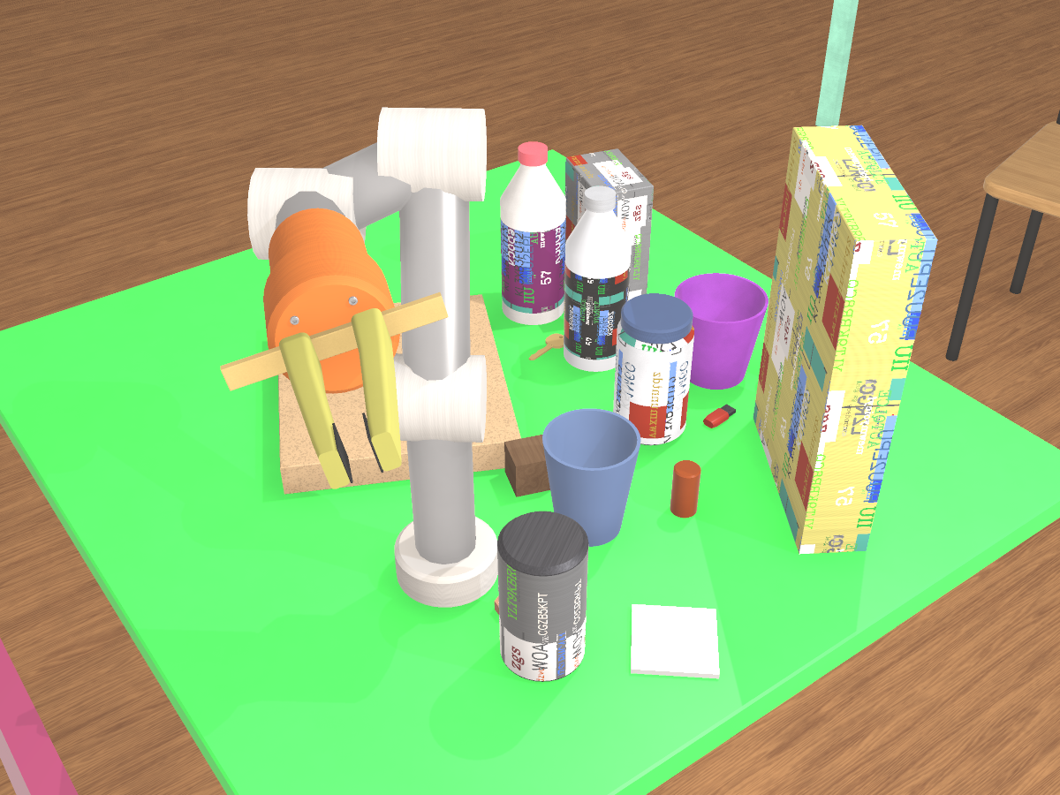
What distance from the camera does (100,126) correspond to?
3889mm

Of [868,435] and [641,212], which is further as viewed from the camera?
[641,212]

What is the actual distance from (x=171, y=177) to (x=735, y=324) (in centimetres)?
282.3

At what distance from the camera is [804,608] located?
980mm

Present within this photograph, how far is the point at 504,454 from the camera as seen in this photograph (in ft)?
3.616

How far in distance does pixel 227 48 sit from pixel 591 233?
11.950 ft

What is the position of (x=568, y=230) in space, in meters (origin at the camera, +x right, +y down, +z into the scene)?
(0.042, -0.182, 1.324)

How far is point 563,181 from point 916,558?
2.452 ft

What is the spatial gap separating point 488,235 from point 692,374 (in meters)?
0.370

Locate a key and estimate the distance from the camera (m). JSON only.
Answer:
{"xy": [550, 344], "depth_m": 1.275}

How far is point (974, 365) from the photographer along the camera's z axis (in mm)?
2831

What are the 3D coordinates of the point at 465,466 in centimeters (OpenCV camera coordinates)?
(-5.0, 5.3, 92.3)

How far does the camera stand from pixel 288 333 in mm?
674

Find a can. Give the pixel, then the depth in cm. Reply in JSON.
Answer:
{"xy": [542, 594], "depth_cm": 85.9}

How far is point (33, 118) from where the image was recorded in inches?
155.10

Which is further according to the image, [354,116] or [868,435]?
[354,116]

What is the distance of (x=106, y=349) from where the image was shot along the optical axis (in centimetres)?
127.5

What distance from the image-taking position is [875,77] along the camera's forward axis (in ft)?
13.742

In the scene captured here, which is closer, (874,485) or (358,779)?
(358,779)
